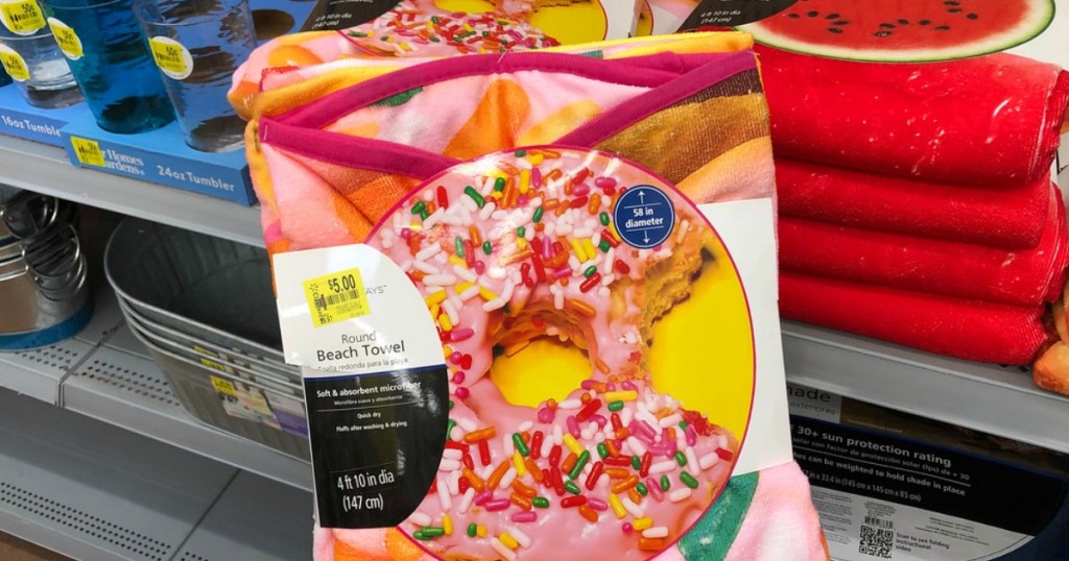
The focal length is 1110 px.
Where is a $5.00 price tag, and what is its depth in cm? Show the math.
Position in the image: (336, 297)
Opposite edges: (308, 302), (362, 292)
Size in the image = √((362 - 308)² + (302 - 292)²) = 55 px
True size ≈ 3.4 cm
Depth = focal length · true size / size in the image = 1110 · 3.4 / 55 = 68.6 cm
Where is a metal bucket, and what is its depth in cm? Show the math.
Position in the image: (226, 406)
Opposite edges: (127, 318), (307, 440)
Size in the image = √((307 - 127)² + (440 - 318)²) = 217 px
True size ≈ 19.8 cm
Depth = focal length · true size / size in the image = 1110 · 19.8 / 217 = 101.3 cm
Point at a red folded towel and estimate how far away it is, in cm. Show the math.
Position in the image: (913, 205)
Opposite edges: (776, 188), (1045, 220)
Size in the image = √((1045 - 776)² + (220 - 188)²) = 271 px
True size ≈ 16.9 cm
Depth = focal length · true size / size in the image = 1110 · 16.9 / 271 = 69.2 cm
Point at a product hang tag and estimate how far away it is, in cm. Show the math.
Position in the image: (363, 382)
Opposite edges: (338, 247), (392, 525)
Size in the image = √((392 - 338)² + (525 - 247)²) = 283 px
True size ≈ 17.2 cm
Depth = focal length · true size / size in the image = 1110 · 17.2 / 283 = 67.5 cm
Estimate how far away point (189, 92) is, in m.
0.800
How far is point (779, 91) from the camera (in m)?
0.705
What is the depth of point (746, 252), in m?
0.676
